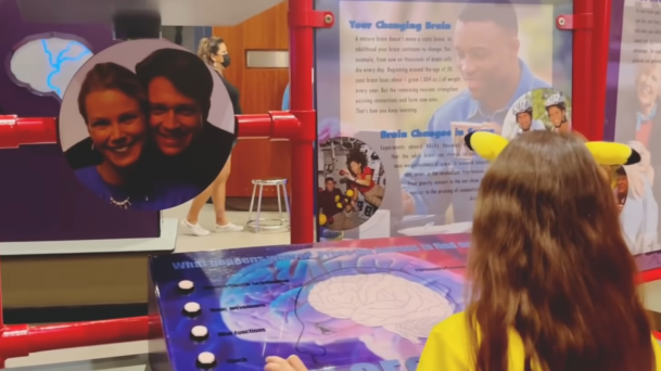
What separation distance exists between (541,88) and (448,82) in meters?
0.24

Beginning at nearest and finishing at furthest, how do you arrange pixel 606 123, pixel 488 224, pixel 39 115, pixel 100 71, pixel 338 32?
pixel 488 224
pixel 100 71
pixel 338 32
pixel 606 123
pixel 39 115

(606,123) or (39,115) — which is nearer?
(606,123)

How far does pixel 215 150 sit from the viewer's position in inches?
45.4

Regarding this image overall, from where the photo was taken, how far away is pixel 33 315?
276 centimetres

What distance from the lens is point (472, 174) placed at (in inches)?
64.6

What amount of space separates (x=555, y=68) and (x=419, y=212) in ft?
1.61

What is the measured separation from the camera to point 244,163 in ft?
17.2

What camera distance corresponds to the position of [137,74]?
1.09m

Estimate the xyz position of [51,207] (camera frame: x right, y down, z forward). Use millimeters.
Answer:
(-1207, 97, 2825)

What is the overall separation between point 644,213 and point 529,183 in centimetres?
132

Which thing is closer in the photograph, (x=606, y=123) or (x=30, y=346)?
(x=30, y=346)

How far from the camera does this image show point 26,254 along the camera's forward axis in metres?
2.67

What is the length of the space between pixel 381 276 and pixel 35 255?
2072 millimetres

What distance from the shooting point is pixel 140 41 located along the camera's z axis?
1.09 meters

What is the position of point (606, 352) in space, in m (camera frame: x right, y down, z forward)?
(0.31, 0.19, 0.77)

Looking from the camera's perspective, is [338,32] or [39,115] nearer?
[338,32]

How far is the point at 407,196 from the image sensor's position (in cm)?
158

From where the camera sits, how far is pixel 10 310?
2.75m

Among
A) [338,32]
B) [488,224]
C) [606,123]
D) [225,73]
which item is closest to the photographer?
[488,224]

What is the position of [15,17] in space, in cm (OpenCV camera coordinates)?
(-128, -68, 264)

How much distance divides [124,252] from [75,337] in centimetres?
169

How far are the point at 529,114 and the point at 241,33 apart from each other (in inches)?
148
